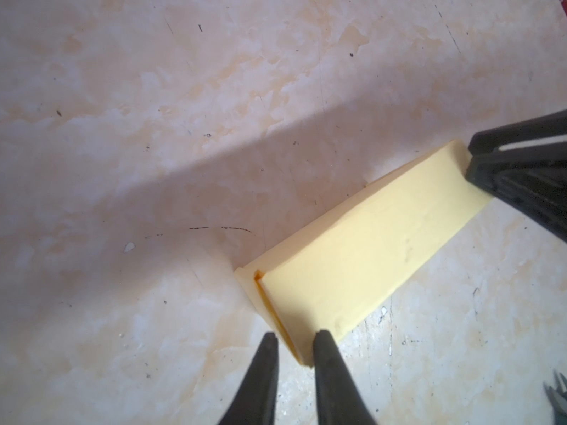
Prompt: How far is pixel (456, 273) from me, looking through this camera?
A: 25.8 centimeters B: 14.0 centimeters
Response: A

Prompt: distance camera pixel (369, 21)
A: 15.5 centimeters B: 4.9 centimeters C: 8.7 centimeters D: 27.8 centimeters
Response: D

Prompt: How far from the camera would you say pixel (314, 89) is?
A: 49.5 centimeters B: 24.2 centimeters
Response: B

Prompt: How far back from the lens is pixel (211, 50)?
A: 21.8 centimeters B: 11.4 centimeters C: 41.5 centimeters D: 6.0 centimeters
Response: A

Prompt: depth from camera for pixel (200, 383)
A: 54.7 centimeters B: 37.6 centimeters C: 25.9 centimeters D: 17.8 centimeters
Response: D

